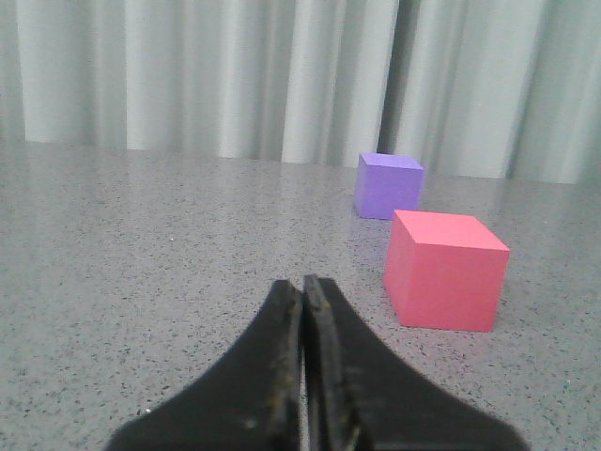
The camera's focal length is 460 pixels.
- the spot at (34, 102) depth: 66 cm
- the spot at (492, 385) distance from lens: 26 cm
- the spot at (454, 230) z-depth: 31 cm
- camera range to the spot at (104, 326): 28 cm
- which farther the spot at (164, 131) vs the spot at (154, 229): the spot at (164, 131)
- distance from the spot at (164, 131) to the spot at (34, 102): 18 cm
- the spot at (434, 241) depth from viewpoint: 29 cm
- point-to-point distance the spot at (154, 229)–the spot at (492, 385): 30 cm
